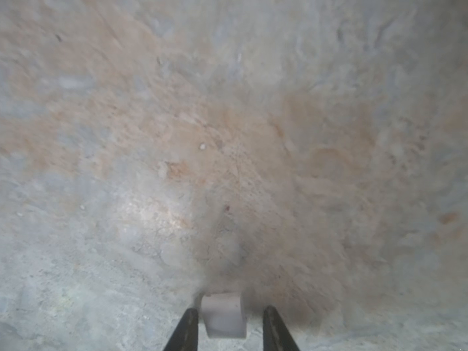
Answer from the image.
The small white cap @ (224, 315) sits 0.5 cm from the gripper's fingertips.
